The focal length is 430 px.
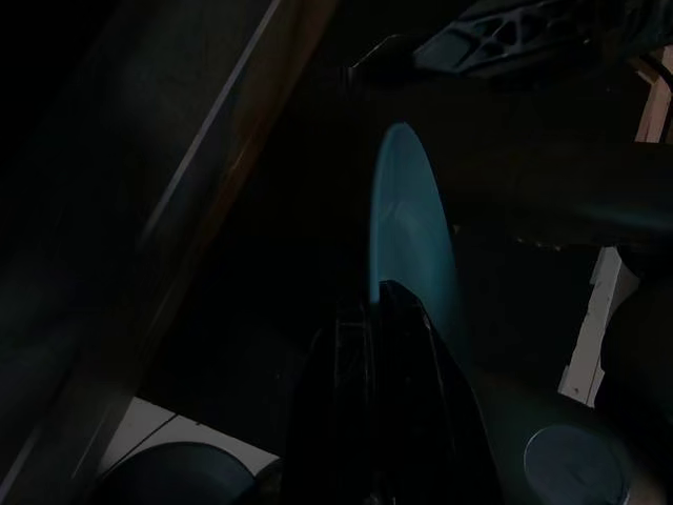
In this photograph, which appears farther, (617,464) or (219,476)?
(219,476)

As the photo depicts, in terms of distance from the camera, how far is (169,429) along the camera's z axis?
72.3 cm

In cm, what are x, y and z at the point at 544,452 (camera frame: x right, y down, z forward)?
(12.9, 12.7, 26.8)

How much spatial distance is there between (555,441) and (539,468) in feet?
0.06

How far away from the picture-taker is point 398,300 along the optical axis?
0.09 m

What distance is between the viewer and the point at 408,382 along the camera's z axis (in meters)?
0.07

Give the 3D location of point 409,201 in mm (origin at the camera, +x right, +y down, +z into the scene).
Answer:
(33, -23, 202)

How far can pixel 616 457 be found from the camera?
25.2cm

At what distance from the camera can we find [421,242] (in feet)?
0.72

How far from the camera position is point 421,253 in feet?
0.72

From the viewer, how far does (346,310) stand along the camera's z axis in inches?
3.61

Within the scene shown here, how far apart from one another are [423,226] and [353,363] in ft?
0.50

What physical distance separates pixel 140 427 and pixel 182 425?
2.68 inches

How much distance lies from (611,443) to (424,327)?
250mm

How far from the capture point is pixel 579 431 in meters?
0.26

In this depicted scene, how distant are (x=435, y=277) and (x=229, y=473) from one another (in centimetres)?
68.5

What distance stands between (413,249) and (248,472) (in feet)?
2.35

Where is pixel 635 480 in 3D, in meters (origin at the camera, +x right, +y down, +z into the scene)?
(0.170, 0.132, 0.245)

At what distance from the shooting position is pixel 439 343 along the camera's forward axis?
0.262 ft
